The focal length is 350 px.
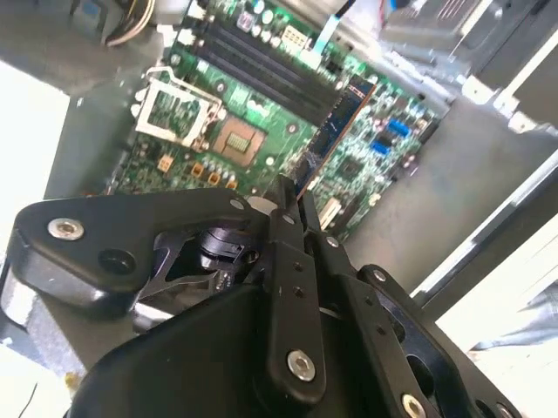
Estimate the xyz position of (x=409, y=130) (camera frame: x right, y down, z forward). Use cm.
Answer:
(12.6, -7.5, 32.9)

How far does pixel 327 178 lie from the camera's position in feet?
1.16

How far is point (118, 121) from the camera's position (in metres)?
0.28

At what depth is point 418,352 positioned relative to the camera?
3.72 inches

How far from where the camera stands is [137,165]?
1.120 feet

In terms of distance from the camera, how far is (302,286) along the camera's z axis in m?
0.09

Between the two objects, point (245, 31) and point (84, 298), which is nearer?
point (84, 298)

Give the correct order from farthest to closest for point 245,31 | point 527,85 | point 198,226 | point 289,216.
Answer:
point 245,31, point 527,85, point 289,216, point 198,226

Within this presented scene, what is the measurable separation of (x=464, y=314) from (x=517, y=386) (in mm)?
1101

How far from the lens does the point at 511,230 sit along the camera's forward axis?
0.654ft

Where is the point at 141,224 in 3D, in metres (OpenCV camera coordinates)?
(-0.033, 0.004, 0.083)

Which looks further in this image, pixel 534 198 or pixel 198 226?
pixel 534 198

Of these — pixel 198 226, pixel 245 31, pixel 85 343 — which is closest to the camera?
pixel 85 343

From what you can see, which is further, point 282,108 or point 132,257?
point 282,108

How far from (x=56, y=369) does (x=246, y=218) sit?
0.06m

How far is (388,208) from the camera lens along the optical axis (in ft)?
1.14

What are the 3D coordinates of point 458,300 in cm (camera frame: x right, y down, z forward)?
(11.8, 6.1, 22.5)

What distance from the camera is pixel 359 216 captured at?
0.38 m

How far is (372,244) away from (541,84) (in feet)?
0.66

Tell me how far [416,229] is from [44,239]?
0.29 meters

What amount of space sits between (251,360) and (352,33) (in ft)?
1.00

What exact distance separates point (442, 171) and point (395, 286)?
0.729 feet

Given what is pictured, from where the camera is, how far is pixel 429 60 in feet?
0.70
